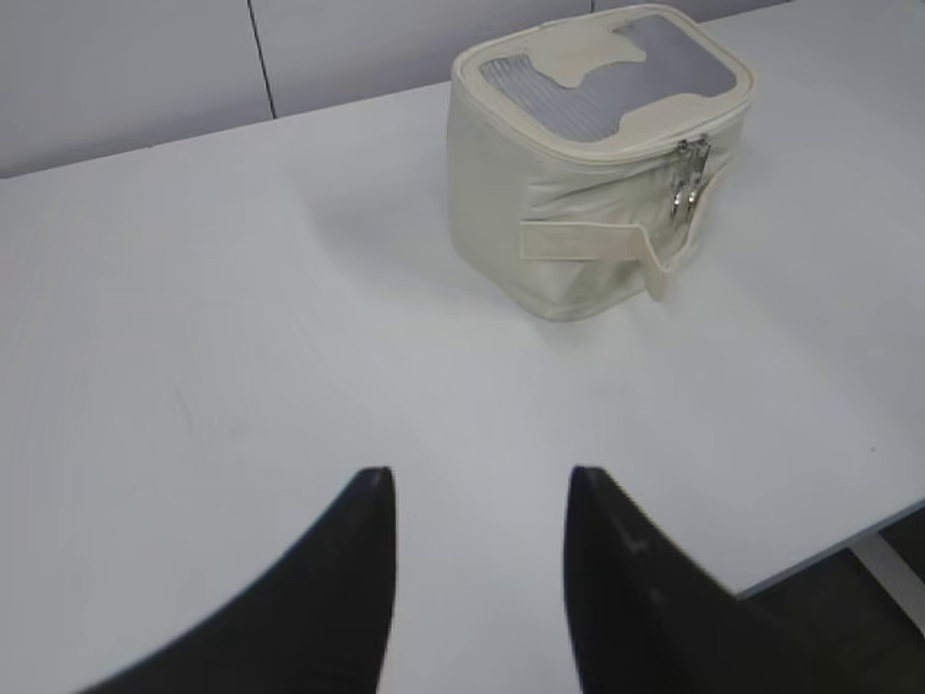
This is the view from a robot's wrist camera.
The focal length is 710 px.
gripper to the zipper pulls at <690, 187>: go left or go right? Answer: Right.
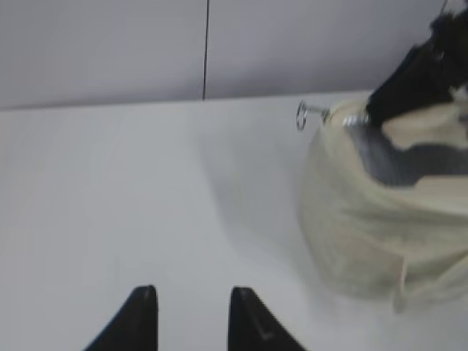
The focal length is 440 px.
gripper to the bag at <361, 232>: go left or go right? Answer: Right.
